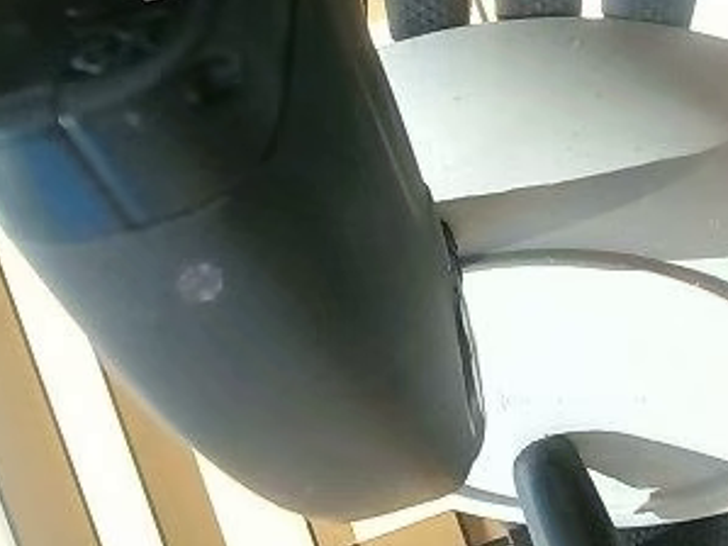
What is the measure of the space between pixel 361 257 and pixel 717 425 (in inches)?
4.83

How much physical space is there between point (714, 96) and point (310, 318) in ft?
0.27

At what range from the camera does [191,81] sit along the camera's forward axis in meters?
0.05

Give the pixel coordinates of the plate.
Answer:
(668,249)

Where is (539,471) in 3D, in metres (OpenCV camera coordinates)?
(0.041, 0.046, 0.171)

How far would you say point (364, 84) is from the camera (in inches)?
2.44

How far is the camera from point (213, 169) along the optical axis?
0.05 m

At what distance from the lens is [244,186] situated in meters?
0.06

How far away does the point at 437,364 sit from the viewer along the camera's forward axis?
8.6 centimetres

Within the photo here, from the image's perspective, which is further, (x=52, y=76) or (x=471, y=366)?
(x=471, y=366)

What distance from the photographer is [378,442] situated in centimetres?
8.5

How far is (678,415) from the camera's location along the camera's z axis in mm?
154

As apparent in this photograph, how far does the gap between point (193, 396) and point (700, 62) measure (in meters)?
0.09

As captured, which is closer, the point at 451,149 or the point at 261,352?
the point at 261,352

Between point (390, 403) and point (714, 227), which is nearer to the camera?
point (390, 403)

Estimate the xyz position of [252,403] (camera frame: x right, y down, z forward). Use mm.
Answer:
(-10, 12, 73)

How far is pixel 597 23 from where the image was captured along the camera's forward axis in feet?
0.38
